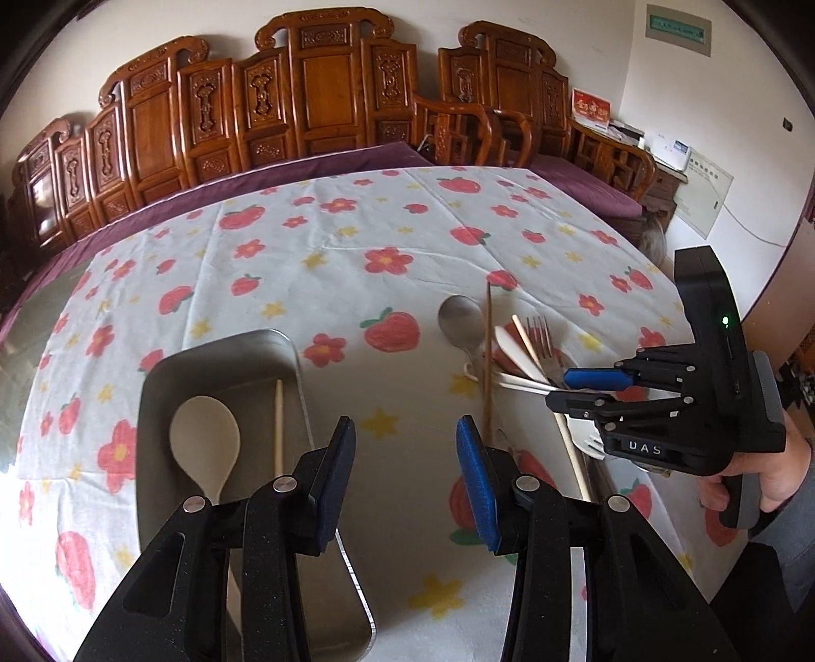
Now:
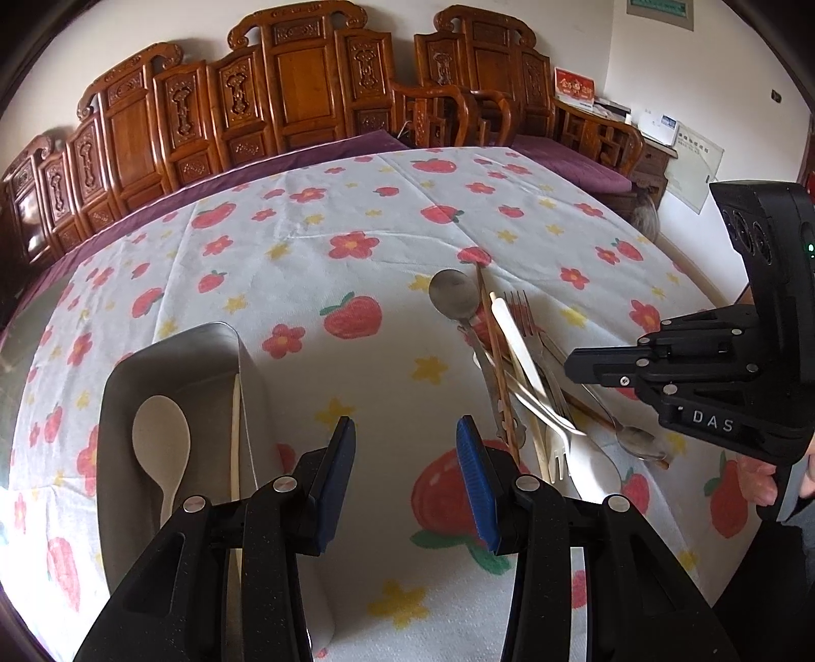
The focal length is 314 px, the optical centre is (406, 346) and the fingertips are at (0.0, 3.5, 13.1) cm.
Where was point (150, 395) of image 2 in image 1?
[192, 395]
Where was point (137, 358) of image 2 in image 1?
[180, 357]
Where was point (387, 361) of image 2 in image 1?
[426, 376]
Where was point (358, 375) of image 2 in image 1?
[400, 387]
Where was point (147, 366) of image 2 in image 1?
[191, 366]
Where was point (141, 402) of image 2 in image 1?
[182, 402]
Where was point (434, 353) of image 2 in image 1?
[469, 370]
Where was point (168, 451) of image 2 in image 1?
[213, 453]
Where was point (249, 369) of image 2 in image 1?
[304, 377]
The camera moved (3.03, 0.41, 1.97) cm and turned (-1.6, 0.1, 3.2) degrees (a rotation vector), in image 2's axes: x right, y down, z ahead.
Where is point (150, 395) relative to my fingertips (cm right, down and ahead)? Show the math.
Same point in image 1: (192, 395)
Lens distortion: too large to triangulate
Estimated depth ≈ 18.1 cm
Right of the camera ≈ -20.0 cm
Down from the camera ≈ 3.8 cm
Offset = (right, down, depth) − fingertips = (-20.0, 3.8, 18.1) − (0.0, 3.5, 13.1) = (-20.0, 0.3, 5.0) cm
Between the fingers? no
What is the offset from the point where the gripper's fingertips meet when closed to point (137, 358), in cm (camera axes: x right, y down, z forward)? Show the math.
Same point in image 1: (180, 357)
Lens distortion: too large to triangulate
Estimated depth ≈ 16.2 cm
Right of the camera ≈ -19.3 cm
Down from the camera ≈ 0.8 cm
Offset = (right, down, depth) − fingertips = (-19.3, 0.8, 16.2) − (0.0, 3.5, 13.1) = (-19.3, -2.7, 3.1) cm
Between the fingers? no
